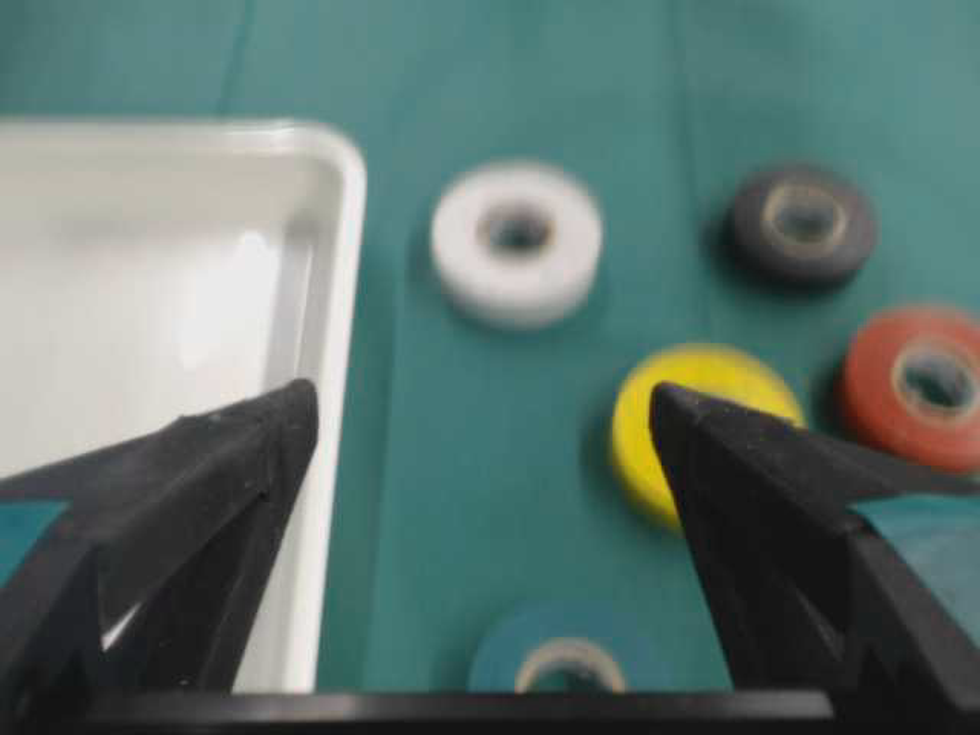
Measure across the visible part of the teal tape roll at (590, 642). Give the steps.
Physical size ≈ 6.4 cm
Edge pixels: (480, 647), (653, 647)
Size in the image = 653 − 480 = 173 px
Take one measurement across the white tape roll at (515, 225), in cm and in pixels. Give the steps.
Physical size ≈ 7.5 cm
Edge pixels: (432, 245), (601, 245)
Size in the image = 601 − 432 = 169 px
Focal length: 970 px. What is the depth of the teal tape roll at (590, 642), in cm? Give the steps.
Depth = focal length × physical size ÷ size in the image = 970 × 6.4 ÷ 173 = 35.9 cm
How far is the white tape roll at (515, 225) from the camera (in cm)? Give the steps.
Depth = focal length × physical size ÷ size in the image = 970 × 7.5 ÷ 169 = 43.0 cm
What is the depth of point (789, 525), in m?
0.111
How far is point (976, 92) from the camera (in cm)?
51.6
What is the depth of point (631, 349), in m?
0.427
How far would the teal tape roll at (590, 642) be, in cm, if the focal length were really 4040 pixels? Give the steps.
Depth = focal length × physical size ÷ size in the image = 4040 × 6.4 ÷ 173 = 149.5 cm
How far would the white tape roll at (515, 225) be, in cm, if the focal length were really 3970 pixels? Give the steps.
Depth = focal length × physical size ÷ size in the image = 3970 × 7.5 ÷ 169 = 176.2 cm
